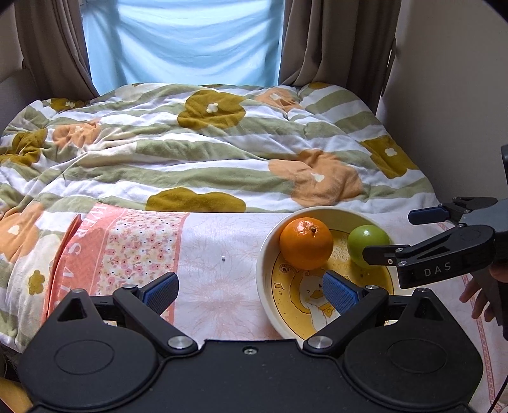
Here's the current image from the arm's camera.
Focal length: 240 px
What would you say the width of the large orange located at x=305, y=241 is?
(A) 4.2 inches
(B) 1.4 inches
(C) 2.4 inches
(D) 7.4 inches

C

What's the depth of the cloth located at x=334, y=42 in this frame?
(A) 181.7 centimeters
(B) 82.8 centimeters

B

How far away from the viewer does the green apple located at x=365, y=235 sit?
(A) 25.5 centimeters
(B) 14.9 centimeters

A

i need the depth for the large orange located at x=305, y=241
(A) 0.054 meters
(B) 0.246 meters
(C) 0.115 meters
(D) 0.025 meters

B

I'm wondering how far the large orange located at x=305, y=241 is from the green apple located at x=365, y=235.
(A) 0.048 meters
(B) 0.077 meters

B

